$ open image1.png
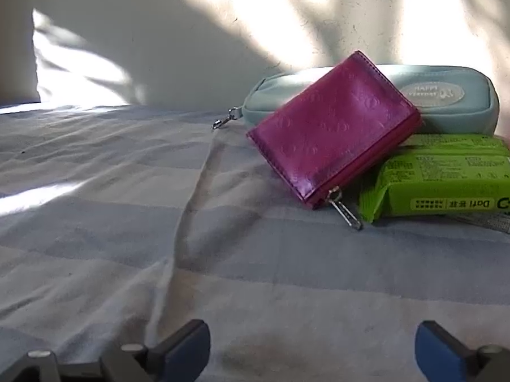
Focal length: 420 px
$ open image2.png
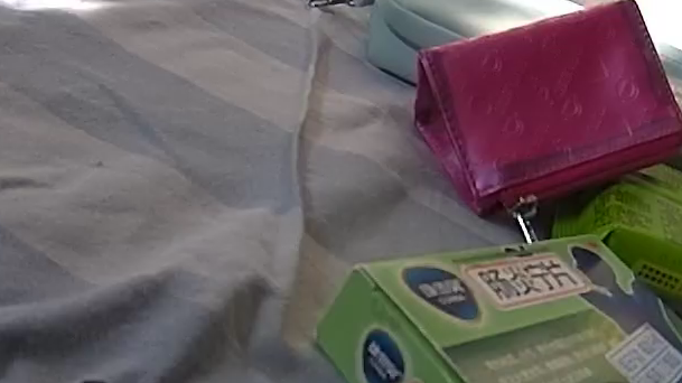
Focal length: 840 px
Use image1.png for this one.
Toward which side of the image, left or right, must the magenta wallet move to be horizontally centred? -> left
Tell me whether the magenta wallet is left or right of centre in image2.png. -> right
